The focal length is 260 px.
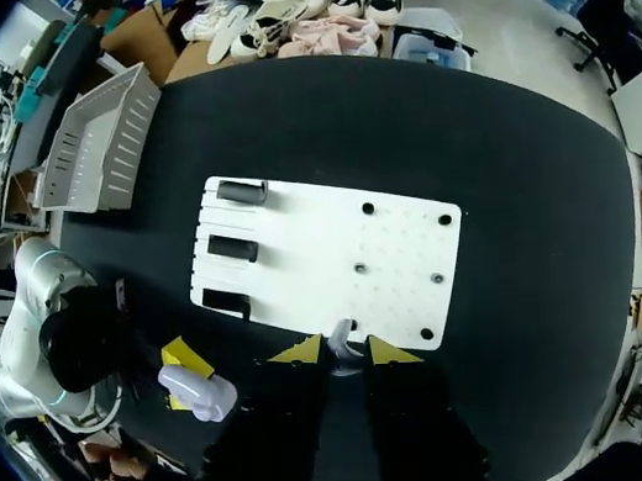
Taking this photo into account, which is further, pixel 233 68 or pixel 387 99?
pixel 233 68

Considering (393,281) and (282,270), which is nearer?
(393,281)

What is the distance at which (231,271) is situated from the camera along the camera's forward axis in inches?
11.32

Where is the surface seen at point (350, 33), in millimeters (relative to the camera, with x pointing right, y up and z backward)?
(54, 487, -468)

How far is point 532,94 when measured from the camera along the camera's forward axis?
9.34 inches

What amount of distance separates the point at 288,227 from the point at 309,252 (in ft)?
0.12

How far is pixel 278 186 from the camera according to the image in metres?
0.28

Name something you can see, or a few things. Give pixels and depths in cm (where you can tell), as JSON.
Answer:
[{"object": "small pale earbud", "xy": [341, 342]}, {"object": "box", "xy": [101, 139]}, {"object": "held case", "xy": [199, 391], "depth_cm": 13.1}]

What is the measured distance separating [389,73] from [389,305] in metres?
0.28

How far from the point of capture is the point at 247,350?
0.29 metres

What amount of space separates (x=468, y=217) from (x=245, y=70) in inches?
14.27

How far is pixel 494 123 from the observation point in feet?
0.82

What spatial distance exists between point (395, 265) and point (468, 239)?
8.8cm

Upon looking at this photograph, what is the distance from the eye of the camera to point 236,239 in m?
0.27

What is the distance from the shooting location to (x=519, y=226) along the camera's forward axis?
238 millimetres

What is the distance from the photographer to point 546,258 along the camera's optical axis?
229 mm

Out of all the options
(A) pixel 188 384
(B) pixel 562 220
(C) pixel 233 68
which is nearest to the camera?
(A) pixel 188 384

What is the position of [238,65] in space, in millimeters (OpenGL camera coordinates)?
(-132, 263, -318)
